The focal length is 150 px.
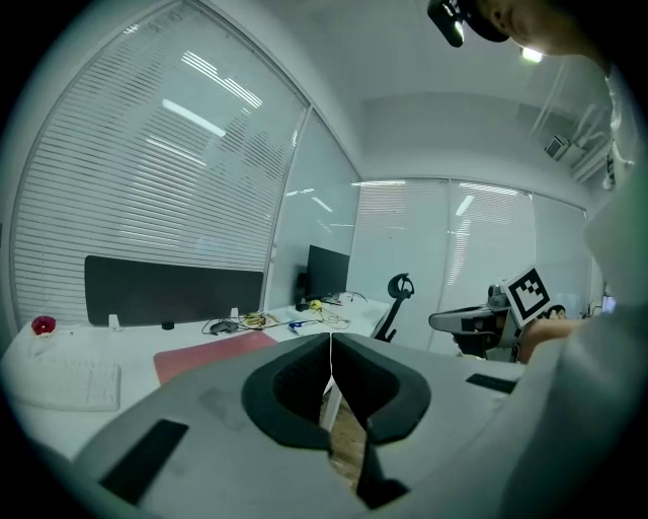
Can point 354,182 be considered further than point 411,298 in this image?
Yes

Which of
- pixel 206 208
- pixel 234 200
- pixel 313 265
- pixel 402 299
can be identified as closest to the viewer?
pixel 206 208

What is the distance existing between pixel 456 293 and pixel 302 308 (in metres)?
1.602

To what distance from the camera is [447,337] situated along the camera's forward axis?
132.4 centimetres

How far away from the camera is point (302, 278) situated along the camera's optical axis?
118.3cm

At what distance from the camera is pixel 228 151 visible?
0.562 m

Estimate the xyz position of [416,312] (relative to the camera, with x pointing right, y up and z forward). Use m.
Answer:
(1.009, -0.598, 1.524)

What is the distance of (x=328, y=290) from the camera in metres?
1.226

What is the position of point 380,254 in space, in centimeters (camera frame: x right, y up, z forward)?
(65.2, 5.5, 180.4)

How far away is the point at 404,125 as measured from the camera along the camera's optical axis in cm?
168.9

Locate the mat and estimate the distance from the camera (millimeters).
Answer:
(208, 354), 371 millimeters

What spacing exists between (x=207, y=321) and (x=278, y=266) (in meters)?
0.521

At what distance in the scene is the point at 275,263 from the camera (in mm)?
933

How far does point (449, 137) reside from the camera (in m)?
1.397

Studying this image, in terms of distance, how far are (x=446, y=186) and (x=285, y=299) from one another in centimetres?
213.0

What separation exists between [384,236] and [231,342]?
5.880 feet

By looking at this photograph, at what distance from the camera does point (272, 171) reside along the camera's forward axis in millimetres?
809

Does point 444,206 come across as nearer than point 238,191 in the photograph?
No
